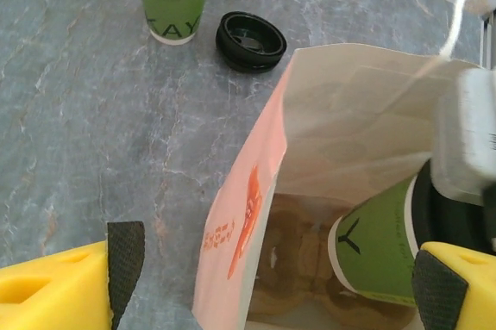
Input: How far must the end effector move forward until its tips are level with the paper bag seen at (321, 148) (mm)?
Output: 155 mm
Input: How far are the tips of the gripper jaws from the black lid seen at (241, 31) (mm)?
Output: 395 mm
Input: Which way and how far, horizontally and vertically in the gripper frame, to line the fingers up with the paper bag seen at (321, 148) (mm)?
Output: Right 36 mm, then down 50 mm
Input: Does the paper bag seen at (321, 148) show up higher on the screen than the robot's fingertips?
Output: Yes
